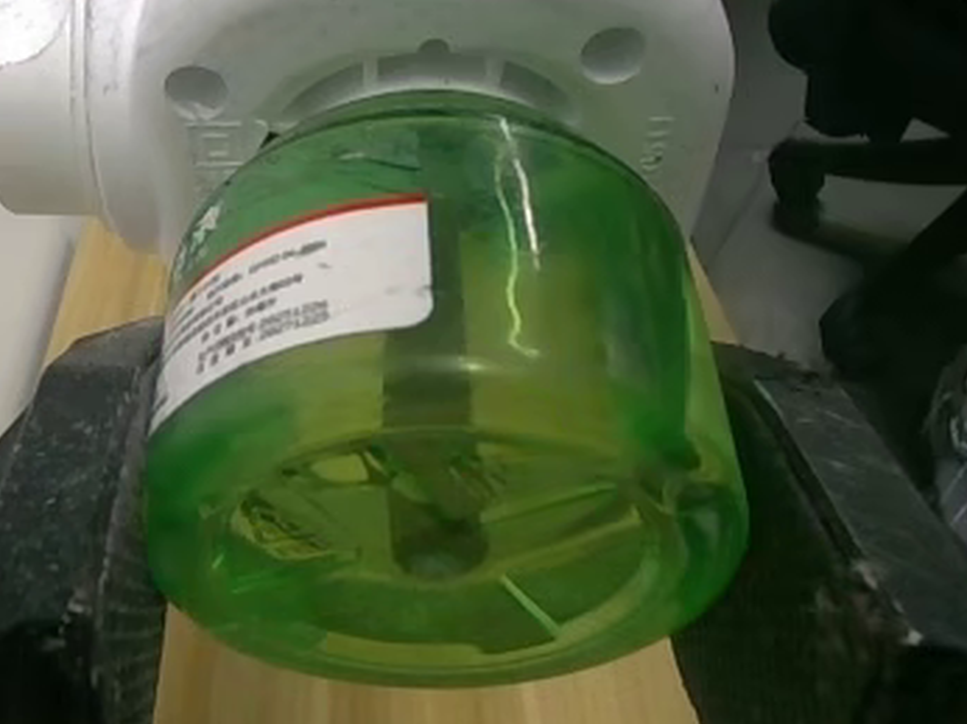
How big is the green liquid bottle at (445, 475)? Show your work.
Actual span ~ 4.6 cm
Edges: (445, 96), (445, 683)
Span in the image = 683 - 96 = 587 px
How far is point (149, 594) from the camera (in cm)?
7.9
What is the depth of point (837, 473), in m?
0.07
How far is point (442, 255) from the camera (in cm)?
7.0
